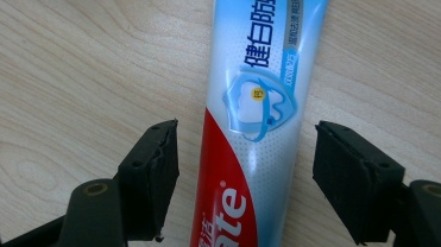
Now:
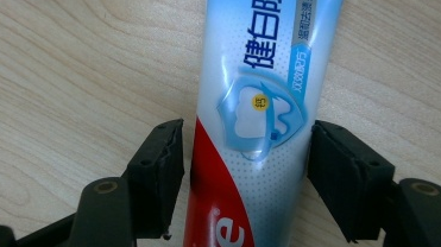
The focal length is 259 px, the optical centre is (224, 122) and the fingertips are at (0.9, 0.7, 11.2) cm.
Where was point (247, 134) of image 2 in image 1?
[247, 120]
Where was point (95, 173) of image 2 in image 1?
[116, 161]
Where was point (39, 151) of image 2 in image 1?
[68, 142]
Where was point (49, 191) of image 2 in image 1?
[74, 178]
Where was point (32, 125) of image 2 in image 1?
[63, 119]
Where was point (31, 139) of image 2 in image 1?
[61, 132]
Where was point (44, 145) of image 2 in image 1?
[72, 137]
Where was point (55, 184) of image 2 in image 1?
[80, 171]
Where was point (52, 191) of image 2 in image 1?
[77, 178]
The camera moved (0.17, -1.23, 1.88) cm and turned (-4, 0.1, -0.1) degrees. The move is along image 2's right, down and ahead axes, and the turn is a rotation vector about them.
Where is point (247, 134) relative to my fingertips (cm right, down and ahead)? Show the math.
Same point in image 1: (247, 120)
Lens distortion: small
Without the rotation = (247, 120) rotated by (4, -0.1, 0.1) degrees = (247, 102)
Disparity in y = 102 - 134 = -32 px
Pixels from centre = 102 - 122 = -20 px
Depth = (focal length * move down - pixels from centre * move ahead) / disparity = (259 * (-1.23) - (-20) * 1.88) / (-32) = (-318.57 - (-37.6)) / (-32) = -280.97 / (-32) = 8.8 cm
Right of the camera = (x - centre x) * depth / focal length = (247 - 224) * 8.8 / 259 = 0.8 cm
Down from the camera = (y - centre y) * depth / focal length = (134 - 122) * 8.8 / 259 = 0.4 cm
Offset = (right, down, depth) - fingertips = (0.8, 0.4, 8.8) - (0.9, 0.7, 11.2) = (-0.1, -0.3, -2.4) cm
Would the fingertips close on that exact spot? yes
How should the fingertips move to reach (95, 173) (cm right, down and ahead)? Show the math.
Same point in image 1: (116, 161)
Lens distortion: small
Without the rotation = (116, 161) rotated by (4, -0.1, 0.1) degrees = (116, 143)
Disparity in y = 143 - 173 = -30 px
Pixels from centre = 143 - 122 = 21 px
Depth = (focal length * move down - pixels from centre * move ahead) / disparity = (259 * (-1.23) - 21 * 1.88) / (-30) = (-318.57 - 39.48) / (-30) = -358.05 / (-30) = 11.9 cm
Right of the camera = (x - centre x) * depth / focal length = (95 - 224) * 11.9 / 259 = -5.9 cm
Down from the camera = (y - centre y) * depth / focal length = (173 - 122) * 11.9 / 259 = 2.3 cm
Offset = (right, down, depth) - fingertips = (-5.9, 2.3, 11.9) - (0.9, 0.7, 11.2) = (-6.8, 1.6, 0.7) cm
Would the fingertips close on that exact spot? no
